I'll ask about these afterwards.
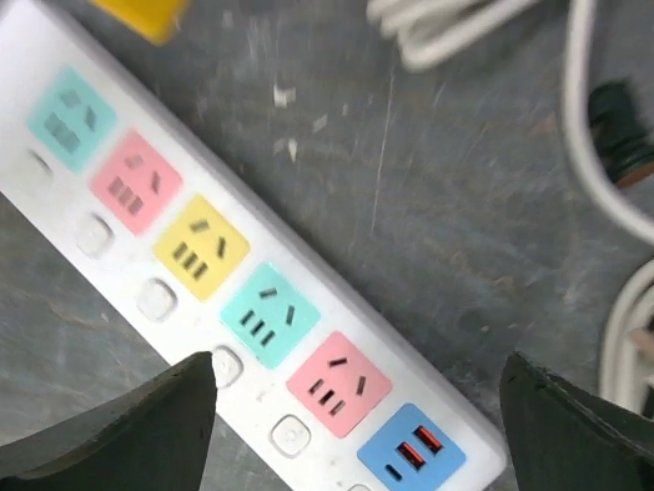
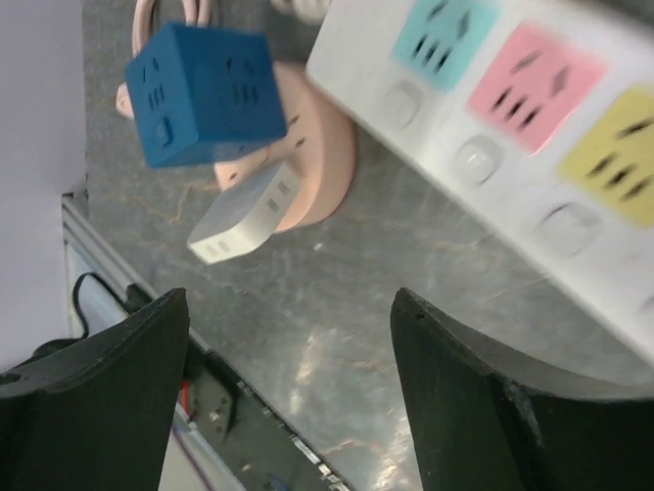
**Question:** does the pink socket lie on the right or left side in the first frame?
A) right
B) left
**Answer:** B)

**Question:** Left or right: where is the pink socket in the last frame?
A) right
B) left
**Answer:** A)

